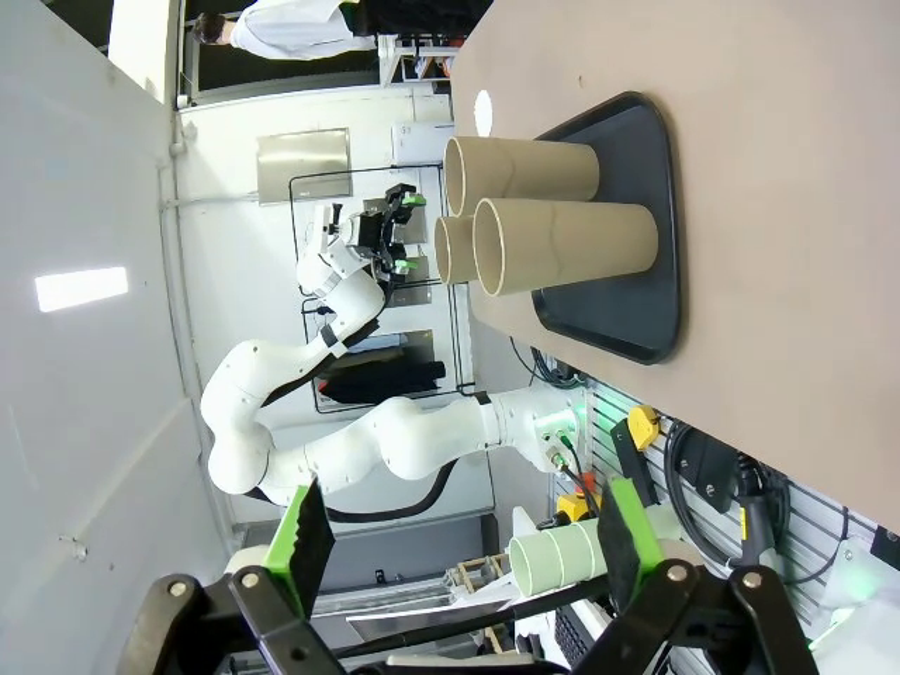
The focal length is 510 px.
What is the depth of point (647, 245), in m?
0.440
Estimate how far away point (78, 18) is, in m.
2.978
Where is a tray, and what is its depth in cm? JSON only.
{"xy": [626, 315], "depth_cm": 51.8}
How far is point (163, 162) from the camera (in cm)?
366.8
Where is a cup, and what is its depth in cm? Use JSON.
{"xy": [485, 168], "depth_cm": 47.6}
